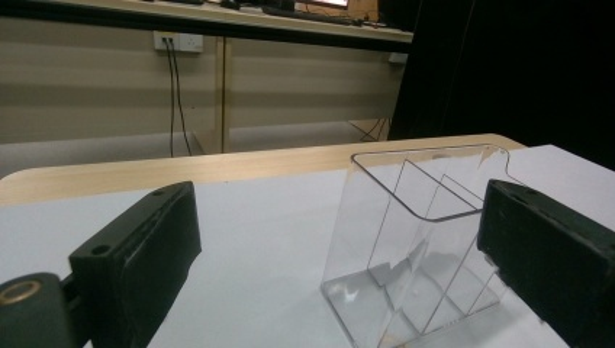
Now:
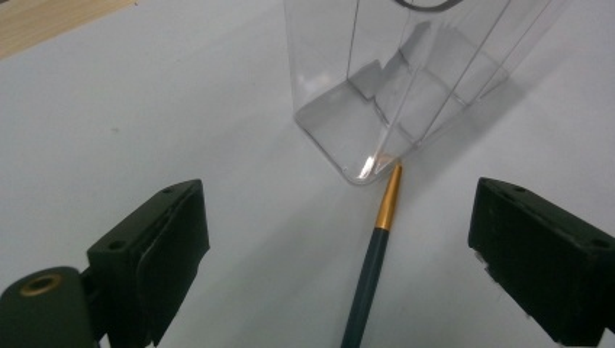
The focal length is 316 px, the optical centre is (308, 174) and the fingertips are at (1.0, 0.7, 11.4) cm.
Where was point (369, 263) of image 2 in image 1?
out of view
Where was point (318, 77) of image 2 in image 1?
[345, 263]
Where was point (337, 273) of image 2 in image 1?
out of view
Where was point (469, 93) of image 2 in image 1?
[464, 303]
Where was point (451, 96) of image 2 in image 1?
[445, 297]
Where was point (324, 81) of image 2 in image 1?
[349, 267]
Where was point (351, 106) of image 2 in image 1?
[367, 289]
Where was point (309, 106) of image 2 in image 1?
[334, 281]
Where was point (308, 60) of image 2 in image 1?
[340, 249]
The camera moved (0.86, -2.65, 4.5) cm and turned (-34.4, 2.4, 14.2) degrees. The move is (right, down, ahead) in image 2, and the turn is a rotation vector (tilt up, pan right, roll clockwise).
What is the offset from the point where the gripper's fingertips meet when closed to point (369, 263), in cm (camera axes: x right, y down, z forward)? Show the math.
Match in image 1: out of view, so can't triangulate
Estimated depth: about 14.0 cm
Right of the camera = (x - centre x) * depth / focal length = (369 - 308) * 14.0 / 316 = 2.7 cm
Down from the camera = (y - centre y) * depth / focal length = (263 - 174) * 14.0 / 316 = 3.9 cm
From the fingertips = (right, down, depth) - fingertips = (2.7, 3.9, 14.0) - (1.0, 0.7, 11.4) = (1.7, 3.2, 2.6) cm
Between the fingers? no
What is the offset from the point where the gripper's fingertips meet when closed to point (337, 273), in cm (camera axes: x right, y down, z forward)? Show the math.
Match in image 1: out of view, so can't triangulate
Estimated depth: about 14.1 cm
Right of the camera = (x - centre x) * depth / focal length = (337 - 308) * 14.1 / 316 = 1.3 cm
Down from the camera = (y - centre y) * depth / focal length = (273 - 174) * 14.1 / 316 = 4.4 cm
From the fingertips = (right, down, depth) - fingertips = (1.3, 4.4, 14.1) - (1.0, 0.7, 11.4) = (0.3, 3.7, 2.7) cm
Between the fingers? no
